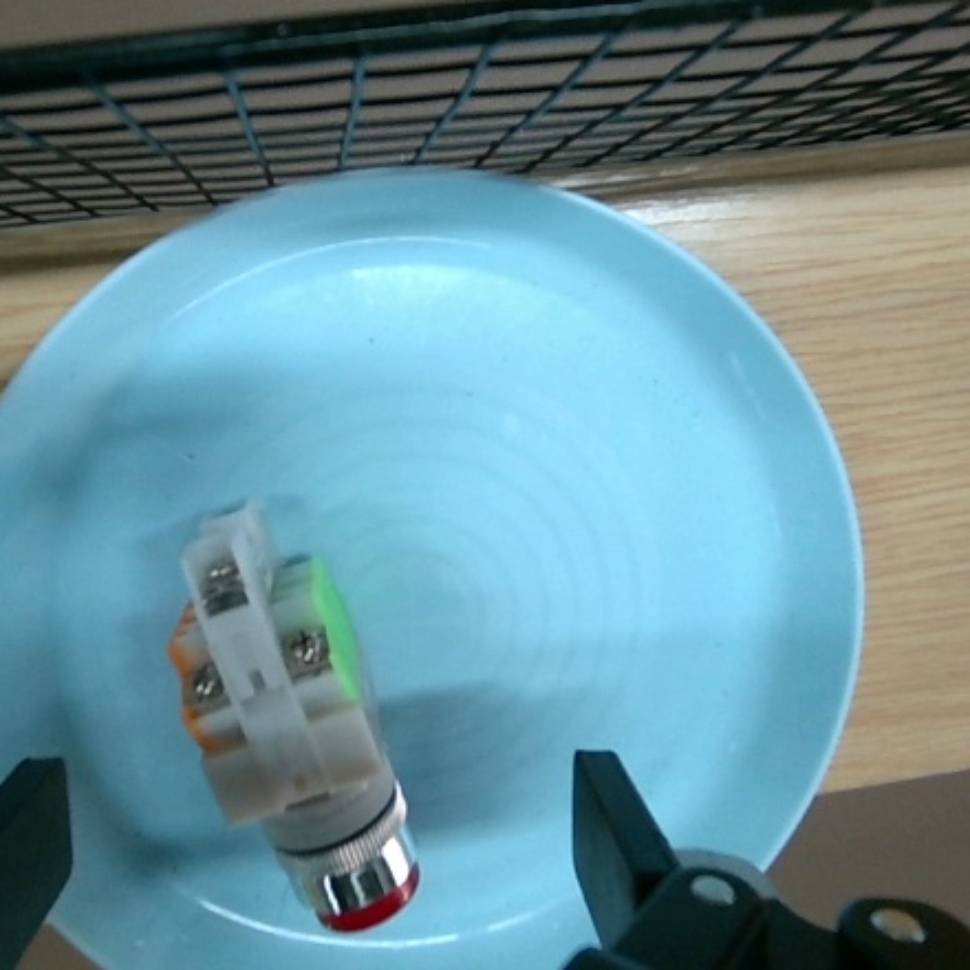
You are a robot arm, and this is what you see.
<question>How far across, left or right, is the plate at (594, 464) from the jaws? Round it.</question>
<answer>right: 6 centimeters</answer>
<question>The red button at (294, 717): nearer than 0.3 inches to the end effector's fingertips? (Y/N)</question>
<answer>N</answer>
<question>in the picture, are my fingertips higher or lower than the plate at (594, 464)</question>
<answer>lower</answer>
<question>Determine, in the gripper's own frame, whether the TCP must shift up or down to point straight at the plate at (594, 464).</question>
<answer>up</answer>
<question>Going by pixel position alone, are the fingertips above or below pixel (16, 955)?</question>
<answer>above</answer>
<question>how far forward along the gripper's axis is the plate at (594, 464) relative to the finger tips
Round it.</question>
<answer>approximately 3 centimeters</answer>
